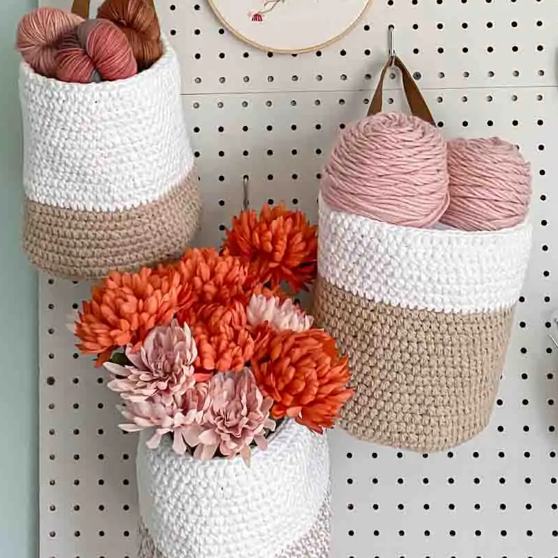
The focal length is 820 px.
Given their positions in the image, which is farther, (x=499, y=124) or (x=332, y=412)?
(x=499, y=124)

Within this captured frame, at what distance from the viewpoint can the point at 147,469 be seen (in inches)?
29.2

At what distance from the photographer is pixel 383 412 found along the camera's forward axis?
0.74 metres

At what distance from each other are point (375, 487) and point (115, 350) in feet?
1.12

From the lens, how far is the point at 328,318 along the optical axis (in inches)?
29.4

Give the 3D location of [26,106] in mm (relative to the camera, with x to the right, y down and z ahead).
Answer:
(-232, -159, 740)

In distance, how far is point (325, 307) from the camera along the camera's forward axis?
0.75 meters

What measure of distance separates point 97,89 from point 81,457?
0.42 m

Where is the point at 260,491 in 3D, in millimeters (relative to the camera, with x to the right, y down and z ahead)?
(-16, 184, 707)

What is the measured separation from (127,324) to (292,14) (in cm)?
40

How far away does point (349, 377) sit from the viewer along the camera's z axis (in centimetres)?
73

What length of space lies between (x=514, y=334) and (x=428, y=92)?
10.8 inches

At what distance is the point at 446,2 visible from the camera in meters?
0.87

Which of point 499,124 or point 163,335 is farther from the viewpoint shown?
point 499,124

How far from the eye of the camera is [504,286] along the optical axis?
73 cm

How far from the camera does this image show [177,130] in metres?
0.78

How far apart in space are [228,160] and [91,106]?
8.2 inches

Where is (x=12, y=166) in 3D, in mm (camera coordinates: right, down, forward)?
(-304, -128, 919)

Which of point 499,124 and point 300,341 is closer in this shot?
point 300,341

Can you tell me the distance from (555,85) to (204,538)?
1.90 ft

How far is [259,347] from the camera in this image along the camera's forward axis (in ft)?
2.22
